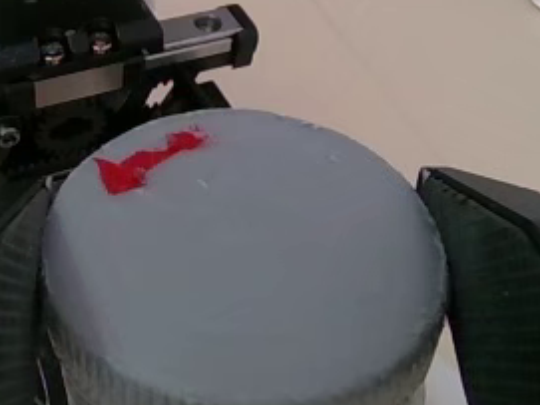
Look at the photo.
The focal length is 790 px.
The lid @ (x=240, y=254) and point (x=228, y=34) sit about 90 mm from each other.
Point (x=60, y=34) and point (x=108, y=22) sit about 11 mm from each other.
Point (x=192, y=118) and point (x=371, y=56) sit about 407 mm from each other.
Point (x=8, y=372) and point (x=246, y=338) sit about 24 mm from each other.
Point (x=371, y=56) is at a depth of 502 mm.
From the viewpoint of this photo, point (x=8, y=372) is 79 mm away.
The z-distance from the camera to the lid @ (x=240, y=254) is 92 mm.
